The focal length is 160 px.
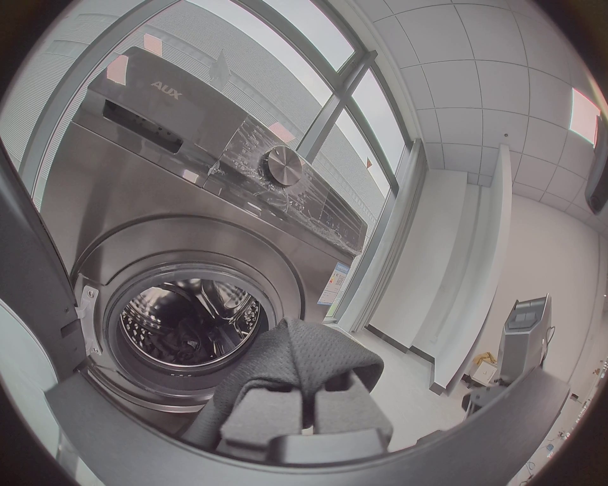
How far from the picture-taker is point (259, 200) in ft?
0.722

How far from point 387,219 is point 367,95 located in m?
1.461

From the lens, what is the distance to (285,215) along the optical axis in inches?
9.87

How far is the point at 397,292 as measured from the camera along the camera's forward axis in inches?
83.57

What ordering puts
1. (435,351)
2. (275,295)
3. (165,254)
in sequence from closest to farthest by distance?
(165,254), (275,295), (435,351)

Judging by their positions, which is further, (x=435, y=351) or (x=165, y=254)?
(x=435, y=351)

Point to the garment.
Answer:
(299, 361)

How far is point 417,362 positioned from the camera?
5.054 ft

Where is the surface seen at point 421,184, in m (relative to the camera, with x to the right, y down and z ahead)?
(1.879, -0.923, 2.206)

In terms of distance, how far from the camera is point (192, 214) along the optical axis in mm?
177

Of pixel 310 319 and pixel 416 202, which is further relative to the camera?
pixel 416 202

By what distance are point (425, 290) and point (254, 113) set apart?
2.680 m

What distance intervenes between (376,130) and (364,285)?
69.86 inches

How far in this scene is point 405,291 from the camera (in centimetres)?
206.1

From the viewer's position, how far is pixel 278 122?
955 mm

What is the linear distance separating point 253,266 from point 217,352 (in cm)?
33.7

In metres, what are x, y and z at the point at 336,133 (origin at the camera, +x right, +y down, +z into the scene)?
(0.272, -0.907, 1.198)

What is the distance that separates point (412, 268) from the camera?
209.9 cm
